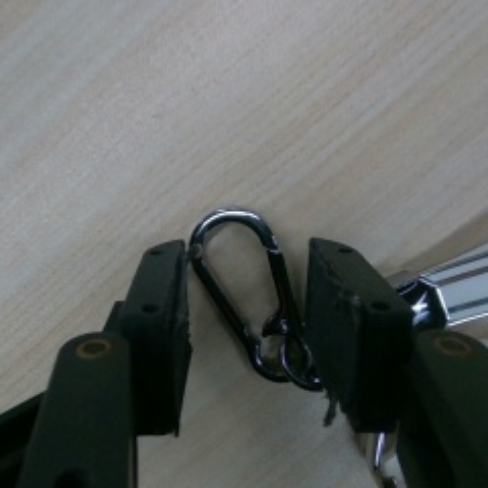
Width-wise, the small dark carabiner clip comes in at 2cm.
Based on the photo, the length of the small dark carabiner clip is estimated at 5cm.
